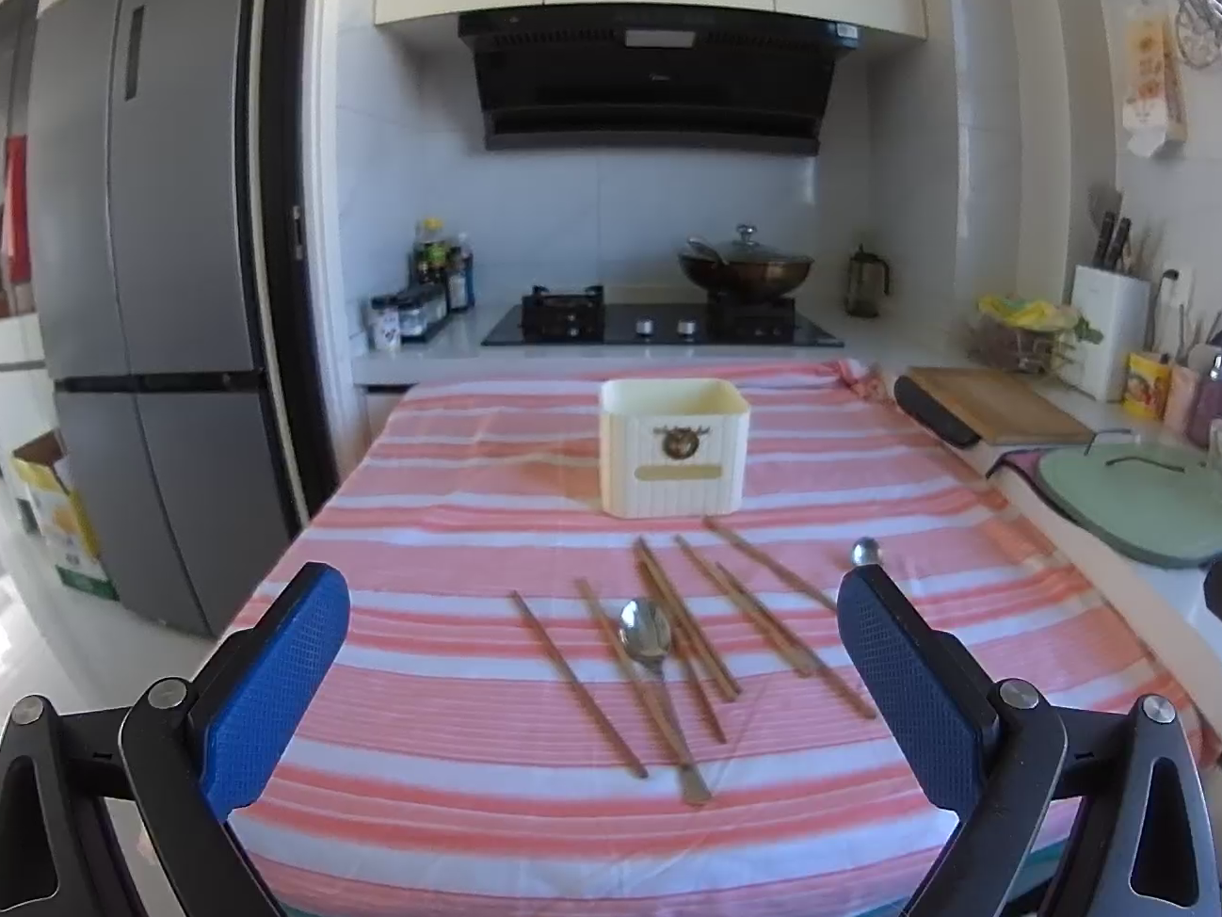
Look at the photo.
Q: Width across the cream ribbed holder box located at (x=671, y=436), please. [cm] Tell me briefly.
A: Around 15.9 centimetres, I'd say.
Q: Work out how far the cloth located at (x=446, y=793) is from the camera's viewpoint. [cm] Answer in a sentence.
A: It's 30.7 centimetres away.
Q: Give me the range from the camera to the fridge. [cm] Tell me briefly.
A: 91.5 centimetres or so.
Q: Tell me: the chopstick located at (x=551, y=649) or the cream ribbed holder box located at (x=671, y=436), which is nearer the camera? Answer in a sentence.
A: The chopstick is nearer the lens.
